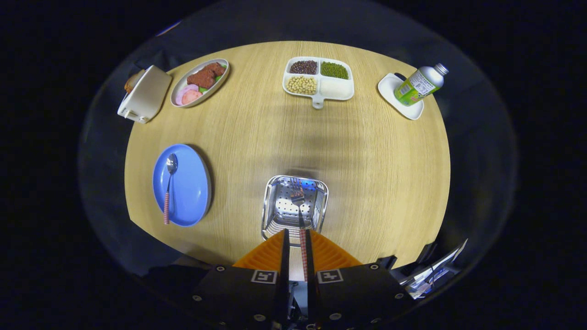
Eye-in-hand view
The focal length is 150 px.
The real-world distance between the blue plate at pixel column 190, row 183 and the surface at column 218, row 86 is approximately 0.280 m.
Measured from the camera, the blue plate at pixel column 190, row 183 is 0.276 m away.
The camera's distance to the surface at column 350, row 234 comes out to 0.268 m.
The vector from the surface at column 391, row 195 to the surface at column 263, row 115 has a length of 0.331 m.
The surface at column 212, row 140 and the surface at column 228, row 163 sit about 0.077 m from each other.
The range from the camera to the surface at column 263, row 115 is 0.289 m.
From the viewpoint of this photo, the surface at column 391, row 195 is 0.271 m away.
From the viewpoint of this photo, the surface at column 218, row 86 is 0.281 m away.
